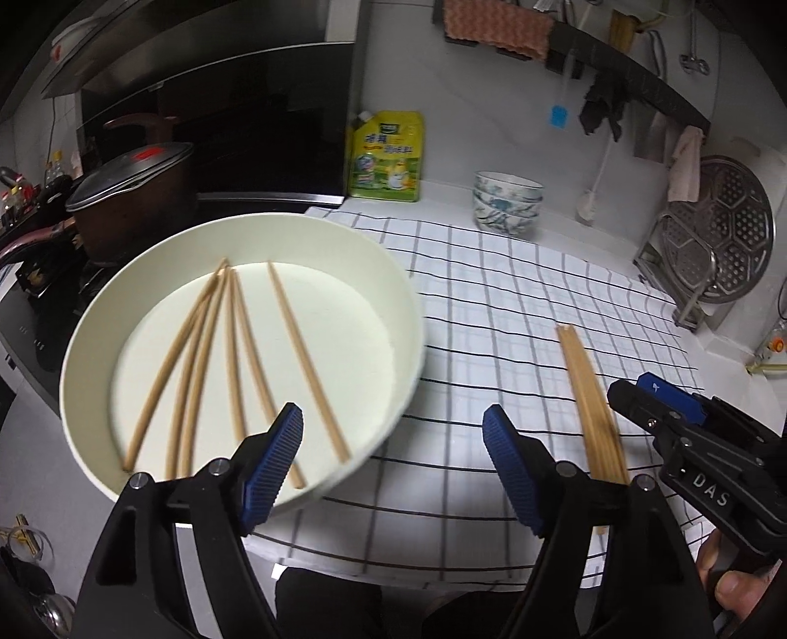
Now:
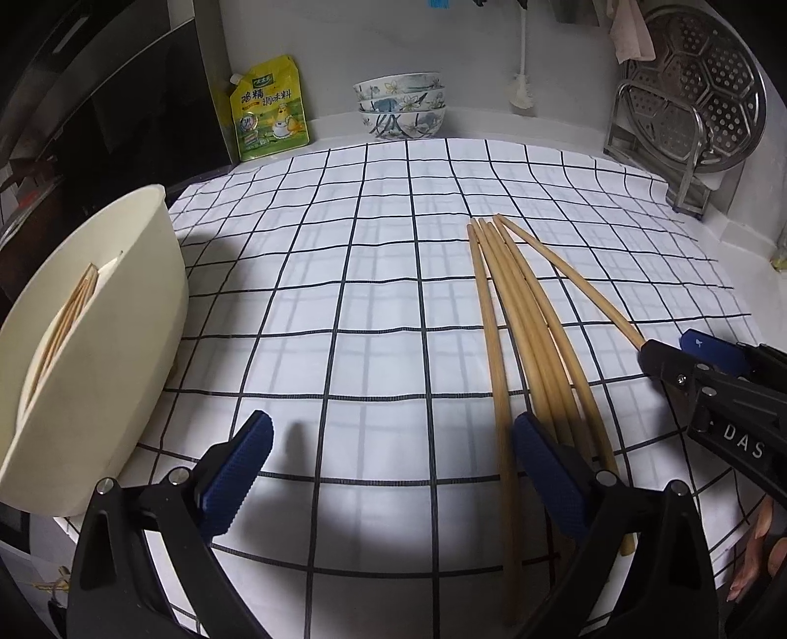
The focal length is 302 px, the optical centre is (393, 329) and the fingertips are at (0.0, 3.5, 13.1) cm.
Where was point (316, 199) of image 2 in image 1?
[451, 275]
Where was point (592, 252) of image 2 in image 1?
[619, 359]
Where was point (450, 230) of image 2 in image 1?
[546, 332]
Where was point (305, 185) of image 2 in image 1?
[437, 256]
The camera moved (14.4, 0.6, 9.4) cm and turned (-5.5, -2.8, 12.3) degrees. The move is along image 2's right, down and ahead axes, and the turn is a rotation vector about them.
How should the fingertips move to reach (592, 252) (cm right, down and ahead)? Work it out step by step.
Match in image 1: (619, 359)
Lens distortion: too large to triangulate
Estimated depth ≈ 19.2 cm
Right of the camera ≈ 15.5 cm
Down from the camera ≈ -6.0 cm
From the fingertips = (right, down, depth) - fingertips = (15.5, -6.0, 19.2) - (0.0, 3.5, 13.1) = (15.5, -9.5, 6.1) cm
Between the fingers? no
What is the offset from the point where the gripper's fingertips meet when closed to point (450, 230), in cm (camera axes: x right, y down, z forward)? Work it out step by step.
Match in image 1: (546, 332)
Lens distortion: too large to triangulate
Estimated depth ≈ 21.0 cm
Right of the camera ≈ 4.2 cm
Down from the camera ≈ -7.2 cm
From the fingertips = (right, down, depth) - fingertips = (4.2, -7.2, 21.0) - (0.0, 3.5, 13.1) = (4.2, -10.7, 7.9) cm
Between the fingers? no
